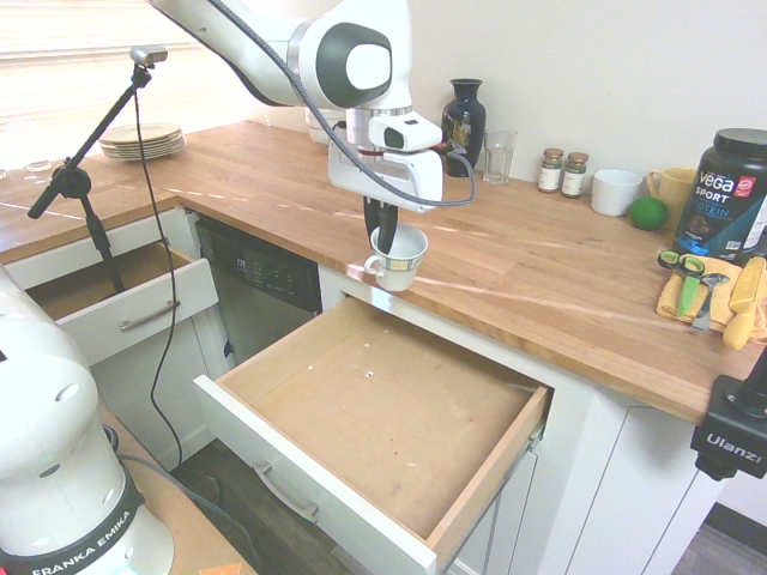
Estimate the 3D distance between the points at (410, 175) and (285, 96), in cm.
17.8
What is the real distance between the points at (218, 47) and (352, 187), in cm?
25.3
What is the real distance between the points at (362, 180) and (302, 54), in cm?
20.7
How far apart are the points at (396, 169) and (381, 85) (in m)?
0.114
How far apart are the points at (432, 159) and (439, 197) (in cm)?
5.0
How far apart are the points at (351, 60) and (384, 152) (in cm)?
13.4
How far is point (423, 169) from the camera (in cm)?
58.1
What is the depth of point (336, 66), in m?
0.488
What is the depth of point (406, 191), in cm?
61.5
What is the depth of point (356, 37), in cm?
48.9
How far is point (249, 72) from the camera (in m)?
0.550
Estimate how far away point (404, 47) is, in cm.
56.3
